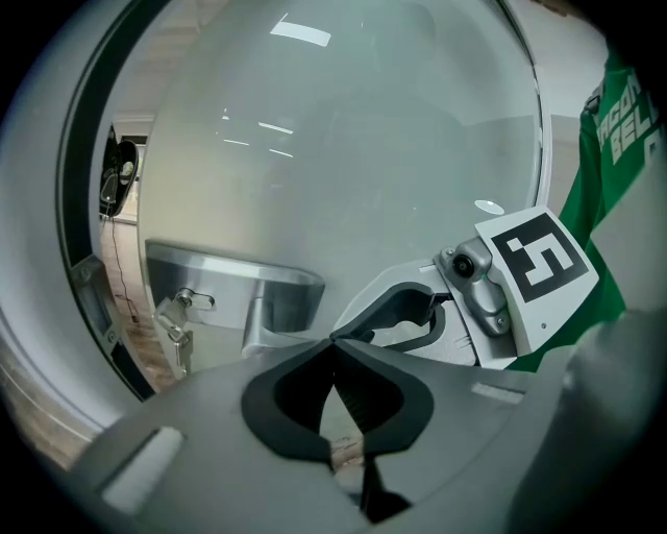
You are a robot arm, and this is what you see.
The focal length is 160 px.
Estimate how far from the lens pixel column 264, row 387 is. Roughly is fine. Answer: 2in.
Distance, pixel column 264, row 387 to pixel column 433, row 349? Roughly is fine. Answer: 4in.
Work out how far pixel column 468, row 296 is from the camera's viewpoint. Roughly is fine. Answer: 4in.
